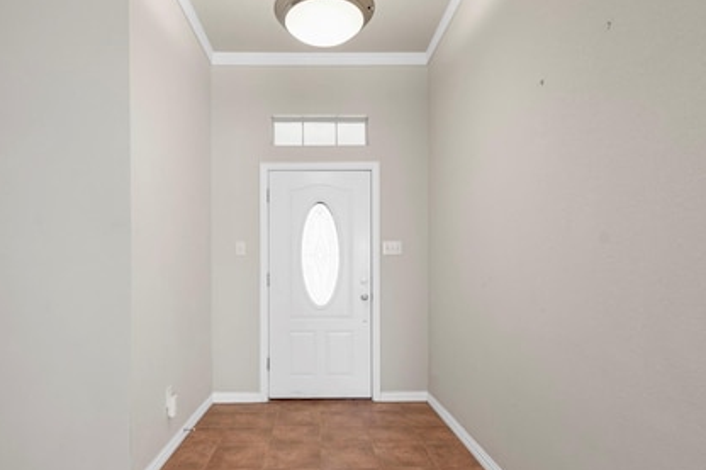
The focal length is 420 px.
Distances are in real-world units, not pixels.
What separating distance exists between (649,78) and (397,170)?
8.05ft

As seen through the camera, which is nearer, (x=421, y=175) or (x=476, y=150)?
(x=476, y=150)

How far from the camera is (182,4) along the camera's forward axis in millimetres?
2911

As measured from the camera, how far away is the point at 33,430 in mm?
1836

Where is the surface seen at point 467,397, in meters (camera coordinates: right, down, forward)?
(0.72, 1.06, 2.69)

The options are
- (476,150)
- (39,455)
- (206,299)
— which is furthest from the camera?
(206,299)

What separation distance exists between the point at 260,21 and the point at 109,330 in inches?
98.7

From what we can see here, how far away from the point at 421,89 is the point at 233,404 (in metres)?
3.18

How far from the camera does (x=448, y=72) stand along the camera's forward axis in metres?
3.27

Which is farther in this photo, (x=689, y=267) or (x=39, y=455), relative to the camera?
(x=39, y=455)

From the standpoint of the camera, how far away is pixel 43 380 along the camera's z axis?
186 centimetres

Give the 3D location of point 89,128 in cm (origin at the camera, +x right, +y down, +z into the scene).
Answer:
(-130, -52, 200)

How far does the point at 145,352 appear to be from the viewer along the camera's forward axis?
82.6 inches

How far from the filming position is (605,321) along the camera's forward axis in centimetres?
148

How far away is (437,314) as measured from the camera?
3427mm

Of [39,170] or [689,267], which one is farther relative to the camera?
[39,170]

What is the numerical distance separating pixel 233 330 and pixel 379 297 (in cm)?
131

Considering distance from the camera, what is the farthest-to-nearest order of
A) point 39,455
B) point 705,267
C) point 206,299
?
point 206,299 → point 39,455 → point 705,267

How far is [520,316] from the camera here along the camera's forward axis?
2067mm

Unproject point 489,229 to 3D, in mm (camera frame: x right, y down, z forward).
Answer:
(758, -13, 2466)

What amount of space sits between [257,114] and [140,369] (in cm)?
240

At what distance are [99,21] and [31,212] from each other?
3.27 feet

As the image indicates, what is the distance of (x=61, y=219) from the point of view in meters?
1.95
